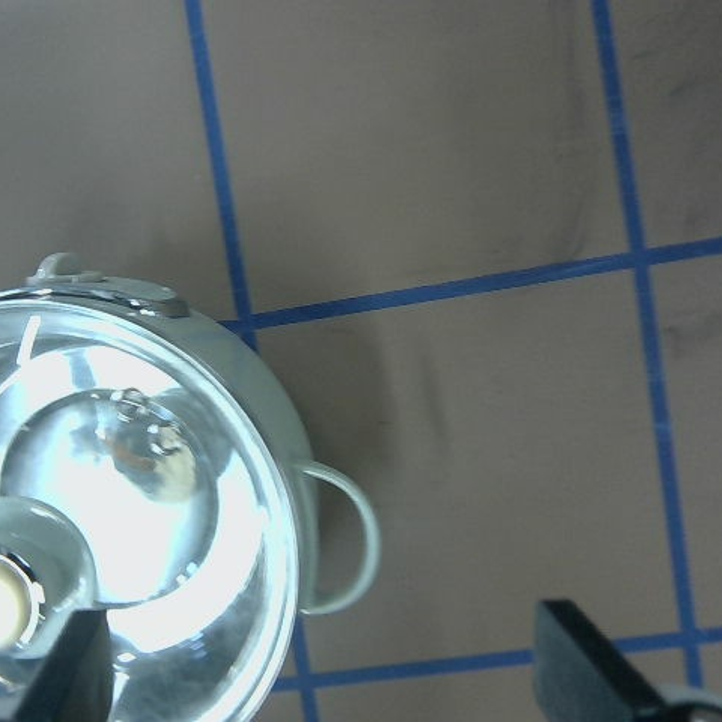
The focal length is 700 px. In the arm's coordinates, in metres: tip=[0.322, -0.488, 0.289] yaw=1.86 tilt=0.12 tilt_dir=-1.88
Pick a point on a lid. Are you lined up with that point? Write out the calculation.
Lid: at (36, 462)
Going straight down, the gripper lands at: (329, 474)
Error right in the picture ~ -0.176 m
Error up in the picture ~ -0.005 m
Picture right, in the arm's axes = (cos(yaw), sin(yaw)) = (cos(1.86), sin(1.86)) = (-0.285, 0.958)
Picture up, in the arm's axes = (-sin(yaw), cos(yaw)) = (-0.958, -0.285)
Move = error right * picture right + error up * picture up = -0.176 * (-0.285, 0.958) + (-0.005) * (-0.958, -0.285) = (0.055, -0.167) m
Goal = tip + move = (0.322, -0.488) + (0.055, -0.167) = (0.377, -0.655) m
Distance to move = sqrt(0.055**2 + (-0.167)**2) = 0.176 m
Lined up (within 0.02 m)? 0.176 >= 0.02, so no
